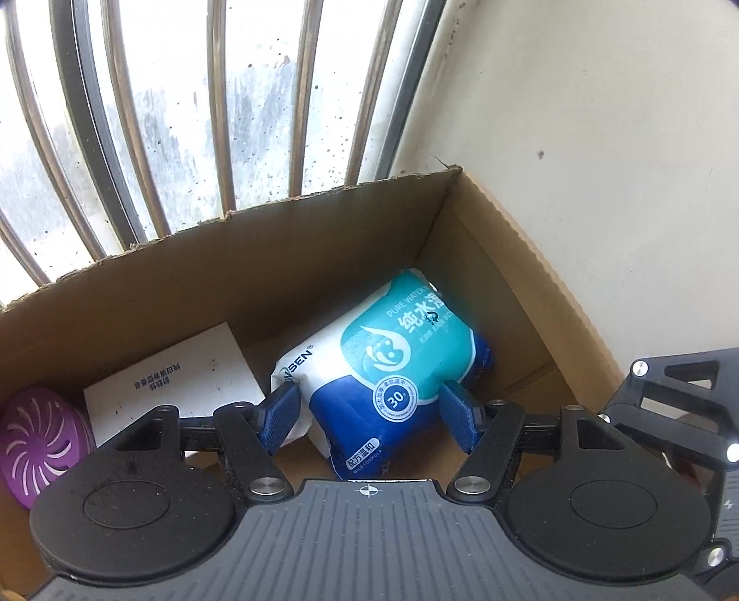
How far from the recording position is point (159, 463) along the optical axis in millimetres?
61

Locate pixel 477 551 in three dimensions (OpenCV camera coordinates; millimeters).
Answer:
(19, 39, 42)

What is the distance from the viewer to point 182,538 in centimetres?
4.2

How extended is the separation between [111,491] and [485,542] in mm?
71

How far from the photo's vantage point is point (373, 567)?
0.135 feet

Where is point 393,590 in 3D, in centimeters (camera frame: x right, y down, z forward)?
(0.5, 4.0, 3.7)

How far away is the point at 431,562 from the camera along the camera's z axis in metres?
0.041

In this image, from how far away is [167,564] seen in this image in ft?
0.117

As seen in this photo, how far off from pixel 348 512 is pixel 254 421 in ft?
0.170

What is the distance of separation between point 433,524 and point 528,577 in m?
0.020

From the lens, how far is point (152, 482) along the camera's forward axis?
0.180 feet

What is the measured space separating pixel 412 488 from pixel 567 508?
32 millimetres

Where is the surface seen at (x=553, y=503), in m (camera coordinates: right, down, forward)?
(0.036, 0.036, 0.049)

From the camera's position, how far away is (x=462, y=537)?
0.046 meters

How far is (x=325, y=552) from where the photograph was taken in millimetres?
44

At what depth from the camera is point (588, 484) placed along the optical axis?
52 mm

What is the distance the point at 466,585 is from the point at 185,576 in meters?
0.042
